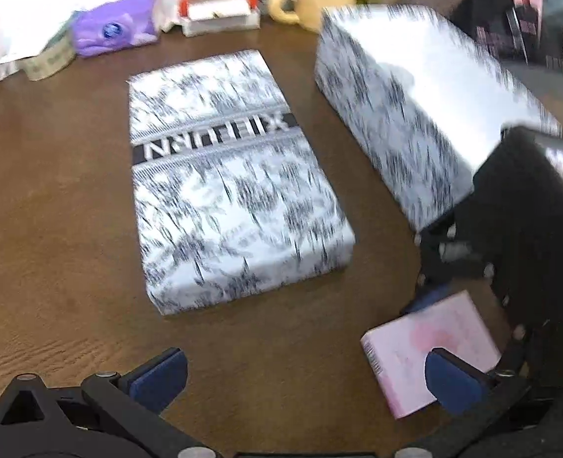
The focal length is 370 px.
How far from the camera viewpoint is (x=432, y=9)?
57.4 cm

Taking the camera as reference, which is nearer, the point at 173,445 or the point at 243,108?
the point at 173,445

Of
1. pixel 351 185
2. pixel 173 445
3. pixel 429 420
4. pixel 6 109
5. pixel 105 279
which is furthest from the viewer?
pixel 6 109

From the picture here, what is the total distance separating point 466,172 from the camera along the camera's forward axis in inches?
8.84

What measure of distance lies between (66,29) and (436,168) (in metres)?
0.545

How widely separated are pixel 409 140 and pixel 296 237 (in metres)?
0.120

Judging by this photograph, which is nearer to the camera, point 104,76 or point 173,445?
point 173,445

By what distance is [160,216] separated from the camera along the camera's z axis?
272 mm

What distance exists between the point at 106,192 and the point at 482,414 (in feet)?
1.148

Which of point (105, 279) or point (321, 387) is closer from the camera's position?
point (321, 387)

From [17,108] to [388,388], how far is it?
58.2 centimetres

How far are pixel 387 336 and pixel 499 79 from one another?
290 mm

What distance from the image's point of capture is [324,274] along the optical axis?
0.289m

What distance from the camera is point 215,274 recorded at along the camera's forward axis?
0.247 m

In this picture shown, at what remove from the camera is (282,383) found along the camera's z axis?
243 mm

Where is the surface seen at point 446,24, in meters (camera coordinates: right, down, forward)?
(0.192, -0.252, 0.363)

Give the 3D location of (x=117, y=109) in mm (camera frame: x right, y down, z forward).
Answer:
(-199, -147, 401)

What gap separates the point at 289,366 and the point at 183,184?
162 mm

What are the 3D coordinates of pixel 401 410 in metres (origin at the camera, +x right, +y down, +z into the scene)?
(0.081, 0.122, 0.219)

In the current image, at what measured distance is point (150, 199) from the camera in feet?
0.918

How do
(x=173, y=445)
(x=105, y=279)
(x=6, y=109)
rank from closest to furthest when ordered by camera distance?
1. (x=173, y=445)
2. (x=105, y=279)
3. (x=6, y=109)

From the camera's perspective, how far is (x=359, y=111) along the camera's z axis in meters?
0.345

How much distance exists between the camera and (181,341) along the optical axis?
25.7 cm
